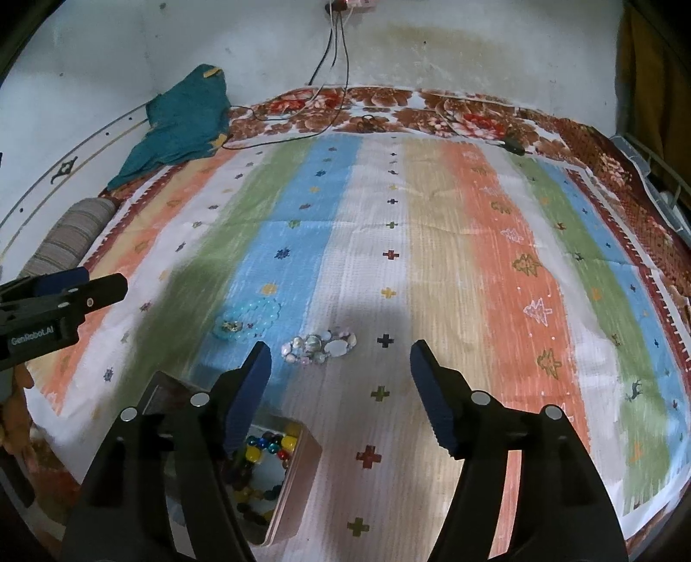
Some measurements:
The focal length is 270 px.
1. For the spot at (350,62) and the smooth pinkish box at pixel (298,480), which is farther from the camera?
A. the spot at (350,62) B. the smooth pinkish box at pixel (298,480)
A
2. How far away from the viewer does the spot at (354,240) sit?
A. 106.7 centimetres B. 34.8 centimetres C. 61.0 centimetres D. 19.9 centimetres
B
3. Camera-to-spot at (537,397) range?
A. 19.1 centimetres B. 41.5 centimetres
A
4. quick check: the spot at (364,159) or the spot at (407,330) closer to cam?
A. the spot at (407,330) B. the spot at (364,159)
A
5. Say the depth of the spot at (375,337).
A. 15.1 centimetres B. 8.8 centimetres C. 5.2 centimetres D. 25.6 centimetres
D
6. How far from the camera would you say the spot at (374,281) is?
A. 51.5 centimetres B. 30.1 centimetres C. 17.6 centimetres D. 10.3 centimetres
B
